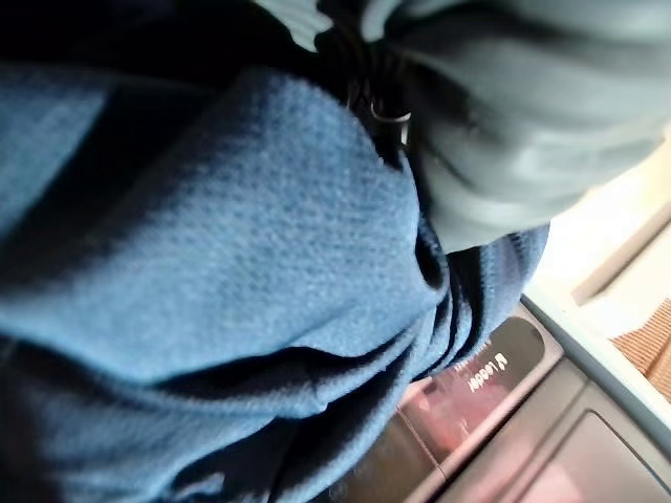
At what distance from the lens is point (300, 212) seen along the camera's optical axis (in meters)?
0.06

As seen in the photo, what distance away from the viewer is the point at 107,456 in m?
0.06

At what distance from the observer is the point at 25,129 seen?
0.05m

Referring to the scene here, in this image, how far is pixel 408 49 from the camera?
61 millimetres

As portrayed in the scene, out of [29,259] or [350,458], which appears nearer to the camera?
[29,259]

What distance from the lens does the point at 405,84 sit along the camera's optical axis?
0.07 meters

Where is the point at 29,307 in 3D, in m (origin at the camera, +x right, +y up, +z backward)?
(-0.044, -0.005, -0.046)

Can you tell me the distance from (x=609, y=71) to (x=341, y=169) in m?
0.04

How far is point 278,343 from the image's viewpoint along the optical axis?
2.54 inches

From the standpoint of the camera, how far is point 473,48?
0.05m

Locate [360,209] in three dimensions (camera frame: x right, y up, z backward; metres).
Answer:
(0.003, 0.012, -0.062)

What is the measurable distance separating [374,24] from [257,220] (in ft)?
0.14

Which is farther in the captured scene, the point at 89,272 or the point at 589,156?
the point at 589,156

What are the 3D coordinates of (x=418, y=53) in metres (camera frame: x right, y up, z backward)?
(0.014, 0.039, -0.060)

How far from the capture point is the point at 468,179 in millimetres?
75

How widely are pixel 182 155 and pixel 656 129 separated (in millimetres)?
86

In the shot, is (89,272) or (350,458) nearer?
(89,272)

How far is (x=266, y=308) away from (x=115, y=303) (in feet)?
0.07

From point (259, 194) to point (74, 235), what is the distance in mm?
27

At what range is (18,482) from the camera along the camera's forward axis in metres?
0.06

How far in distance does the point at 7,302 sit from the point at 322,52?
8.2 cm
